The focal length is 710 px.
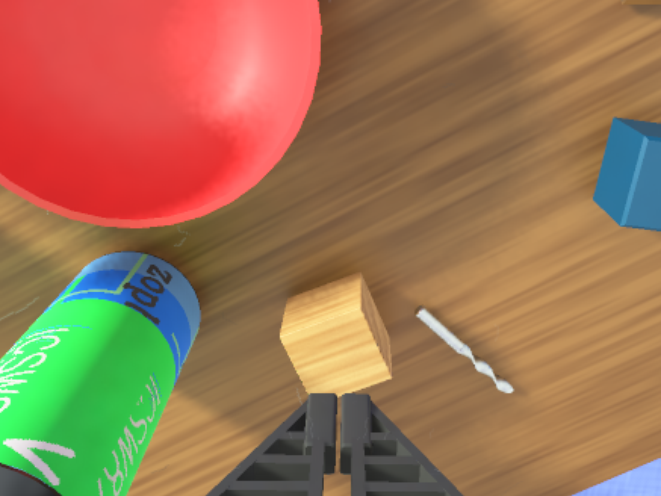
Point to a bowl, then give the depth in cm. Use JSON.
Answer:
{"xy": [109, 26], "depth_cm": 25.3}

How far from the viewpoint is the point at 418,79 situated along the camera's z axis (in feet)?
0.85

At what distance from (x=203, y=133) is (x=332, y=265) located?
74mm

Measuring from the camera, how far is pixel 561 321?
11.62 inches

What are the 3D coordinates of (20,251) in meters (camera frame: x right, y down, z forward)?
(-0.124, 0.001, 0.292)

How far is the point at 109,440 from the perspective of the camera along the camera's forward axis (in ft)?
0.65

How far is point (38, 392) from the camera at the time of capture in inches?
7.69

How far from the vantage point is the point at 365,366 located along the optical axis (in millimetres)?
269

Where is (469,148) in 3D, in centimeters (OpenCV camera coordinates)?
(5.4, -3.8, 26.9)

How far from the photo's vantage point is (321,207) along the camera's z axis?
280 mm

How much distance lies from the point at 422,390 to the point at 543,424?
0.06 m

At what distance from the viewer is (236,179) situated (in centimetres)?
23.9

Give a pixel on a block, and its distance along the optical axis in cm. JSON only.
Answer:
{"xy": [336, 337], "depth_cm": 26.5}

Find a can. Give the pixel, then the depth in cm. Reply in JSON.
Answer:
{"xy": [49, 433], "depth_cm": 18.4}

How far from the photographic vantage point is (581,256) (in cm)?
28.4
